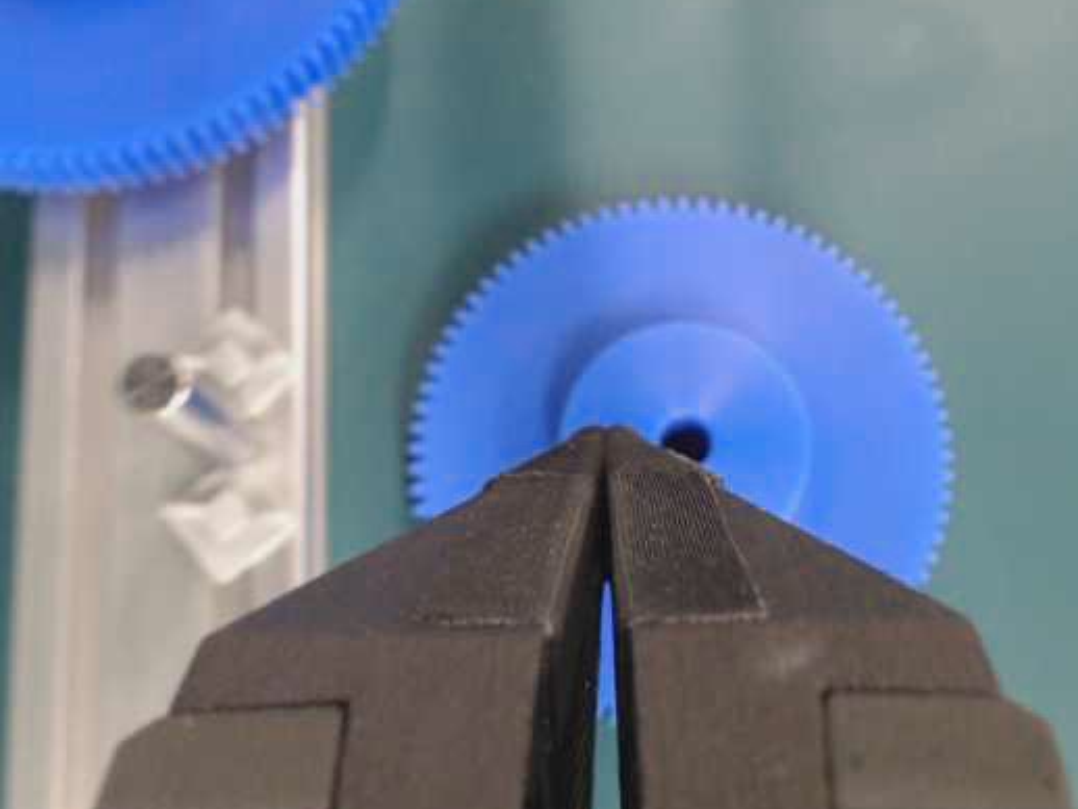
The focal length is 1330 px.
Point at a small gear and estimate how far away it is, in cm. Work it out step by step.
Pixel: (719, 304)
Edges: (439, 341), (946, 411)
Span in pixels = √((946 − 439)² + (411 − 341)²) = 512 px
Actual span ≈ 12.5 cm
Distance = focal length × actual span / span in pixels = 1330 × 12.5 / 512 = 32.5 cm
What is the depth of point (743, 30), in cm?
36.1
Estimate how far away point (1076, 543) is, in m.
0.329
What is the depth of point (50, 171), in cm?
29.5
